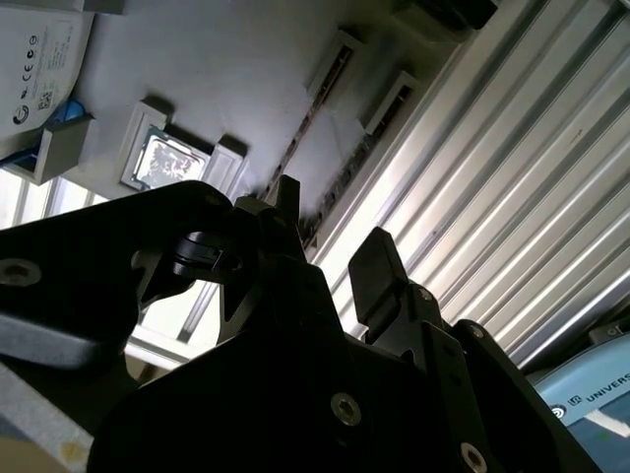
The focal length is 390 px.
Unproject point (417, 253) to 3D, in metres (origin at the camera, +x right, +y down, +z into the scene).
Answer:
(0.073, 0.013, 0.274)

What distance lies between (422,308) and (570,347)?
28.0 centimetres

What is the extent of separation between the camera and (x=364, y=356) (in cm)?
8.6

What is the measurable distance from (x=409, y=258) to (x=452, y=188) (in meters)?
0.057

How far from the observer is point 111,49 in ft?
0.680

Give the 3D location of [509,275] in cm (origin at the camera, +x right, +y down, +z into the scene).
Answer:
(14.3, 2.9, 28.3)

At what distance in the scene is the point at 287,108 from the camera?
22.1 centimetres

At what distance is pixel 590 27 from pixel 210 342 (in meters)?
0.325

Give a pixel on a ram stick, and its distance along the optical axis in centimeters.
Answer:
(305, 127), 22.6 centimeters

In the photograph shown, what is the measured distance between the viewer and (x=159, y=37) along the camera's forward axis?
0.672 ft

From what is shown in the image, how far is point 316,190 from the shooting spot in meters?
0.244

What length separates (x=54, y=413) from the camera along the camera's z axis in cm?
5.6

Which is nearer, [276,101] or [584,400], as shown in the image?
[276,101]

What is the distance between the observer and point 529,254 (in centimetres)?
27.4

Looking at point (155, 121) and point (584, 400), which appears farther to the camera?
point (584, 400)

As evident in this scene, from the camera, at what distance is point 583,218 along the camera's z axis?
26.0 centimetres

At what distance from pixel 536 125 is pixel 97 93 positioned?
0.256m
